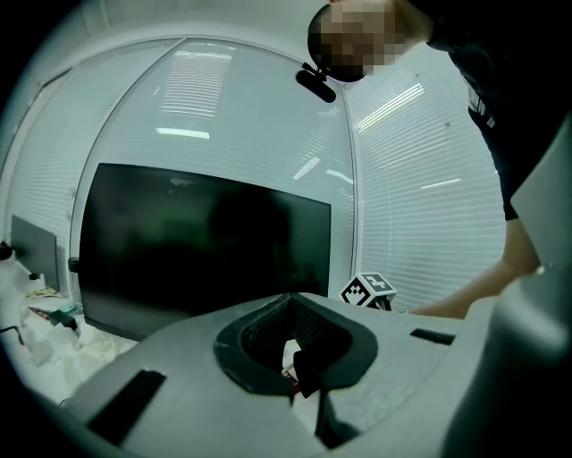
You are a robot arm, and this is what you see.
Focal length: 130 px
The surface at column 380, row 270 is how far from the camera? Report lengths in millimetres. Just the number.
526
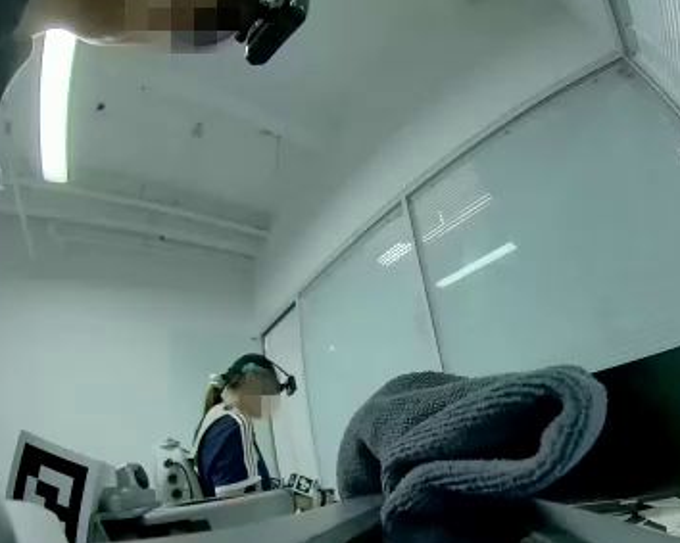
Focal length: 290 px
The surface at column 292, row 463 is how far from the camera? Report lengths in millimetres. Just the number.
2220
